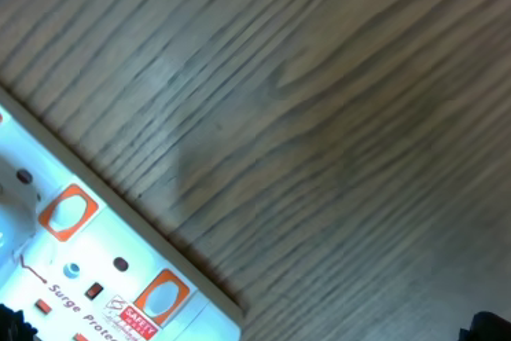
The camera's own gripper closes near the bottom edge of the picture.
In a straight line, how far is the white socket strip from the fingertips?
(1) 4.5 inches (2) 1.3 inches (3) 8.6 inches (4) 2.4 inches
(1)
